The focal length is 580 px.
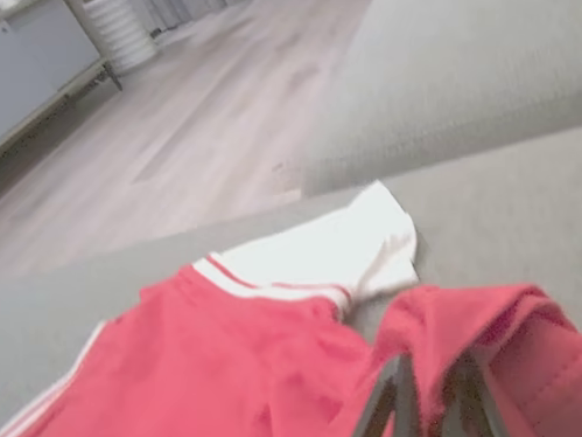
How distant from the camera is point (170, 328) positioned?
329mm

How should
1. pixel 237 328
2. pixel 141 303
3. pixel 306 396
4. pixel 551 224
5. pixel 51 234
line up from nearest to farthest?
1. pixel 306 396
2. pixel 551 224
3. pixel 237 328
4. pixel 141 303
5. pixel 51 234

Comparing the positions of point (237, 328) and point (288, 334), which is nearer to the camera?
point (288, 334)

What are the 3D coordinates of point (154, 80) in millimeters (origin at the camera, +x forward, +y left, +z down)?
(3138, 629, -645)

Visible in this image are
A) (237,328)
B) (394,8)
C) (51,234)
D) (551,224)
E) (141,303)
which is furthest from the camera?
(51,234)

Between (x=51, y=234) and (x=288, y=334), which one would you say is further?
(x=51, y=234)

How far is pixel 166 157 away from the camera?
6.703ft

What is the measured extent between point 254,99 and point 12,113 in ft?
3.581

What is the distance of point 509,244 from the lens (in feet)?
0.880

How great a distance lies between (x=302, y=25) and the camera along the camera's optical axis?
277.6 centimetres

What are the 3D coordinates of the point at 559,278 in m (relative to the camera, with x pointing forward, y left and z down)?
(0.233, -0.115, 0.024)

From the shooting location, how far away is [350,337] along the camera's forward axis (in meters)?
0.241

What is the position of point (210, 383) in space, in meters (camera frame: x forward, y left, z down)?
(0.274, 0.038, 0.077)

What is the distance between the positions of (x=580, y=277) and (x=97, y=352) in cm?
26.6

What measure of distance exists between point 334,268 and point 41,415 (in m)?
0.175

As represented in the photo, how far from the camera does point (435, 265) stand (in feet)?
0.921

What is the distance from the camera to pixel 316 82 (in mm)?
2002

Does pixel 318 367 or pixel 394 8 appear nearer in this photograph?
pixel 318 367

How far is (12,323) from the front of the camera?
1.574 ft

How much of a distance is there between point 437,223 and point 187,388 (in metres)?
0.156

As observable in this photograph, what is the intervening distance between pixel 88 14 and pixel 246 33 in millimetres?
747

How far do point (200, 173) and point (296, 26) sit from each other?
49.74 inches

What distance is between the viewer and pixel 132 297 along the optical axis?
1.345 ft
